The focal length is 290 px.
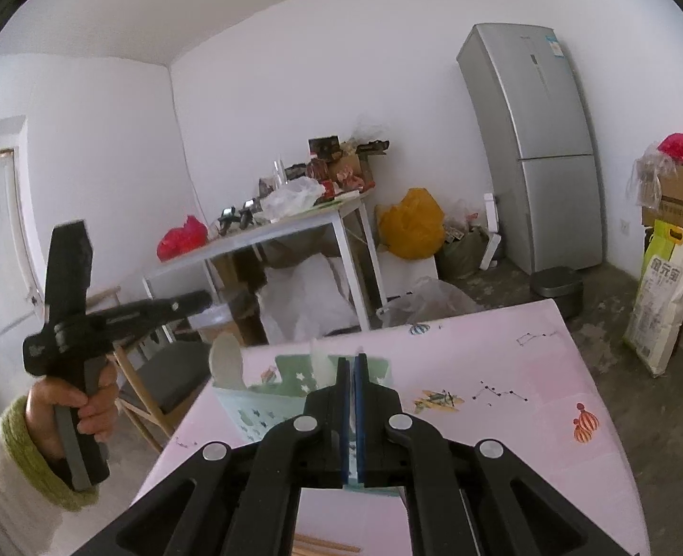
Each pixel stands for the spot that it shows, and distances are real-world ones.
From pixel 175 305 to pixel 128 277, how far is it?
6.697 ft

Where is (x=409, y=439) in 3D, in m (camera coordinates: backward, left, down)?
(-0.067, -0.018, 0.042)

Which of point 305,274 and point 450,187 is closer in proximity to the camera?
point 305,274

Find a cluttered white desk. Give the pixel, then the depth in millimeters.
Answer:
(281, 226), 1022 millimeters

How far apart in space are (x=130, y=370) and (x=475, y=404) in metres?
0.72

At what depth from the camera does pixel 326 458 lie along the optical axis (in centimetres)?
6.6

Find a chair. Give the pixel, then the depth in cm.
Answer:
(162, 375), 76.9 cm

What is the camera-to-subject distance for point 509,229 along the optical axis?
1788 millimetres

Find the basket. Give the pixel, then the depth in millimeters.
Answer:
[257, 408], 250 millimeters

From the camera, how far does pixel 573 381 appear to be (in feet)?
0.92

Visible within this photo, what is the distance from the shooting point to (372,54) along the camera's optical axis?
177.3 centimetres

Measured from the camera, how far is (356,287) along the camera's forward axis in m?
1.06

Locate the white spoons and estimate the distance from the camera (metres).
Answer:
(226, 361), 0.282 metres

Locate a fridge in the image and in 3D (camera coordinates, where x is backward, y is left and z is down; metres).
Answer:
(542, 147), at (-1.258, -1.140, -0.772)

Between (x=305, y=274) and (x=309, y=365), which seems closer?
(x=309, y=365)

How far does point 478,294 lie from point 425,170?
985 mm

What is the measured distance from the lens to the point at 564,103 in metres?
1.12

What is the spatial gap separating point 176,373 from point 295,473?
0.89 m

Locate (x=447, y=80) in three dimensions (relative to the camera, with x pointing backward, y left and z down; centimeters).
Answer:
(-172.8, -77.7, -150.5)

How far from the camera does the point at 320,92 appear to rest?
1955 millimetres

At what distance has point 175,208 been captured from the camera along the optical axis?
2247mm

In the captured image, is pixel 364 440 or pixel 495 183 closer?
pixel 364 440
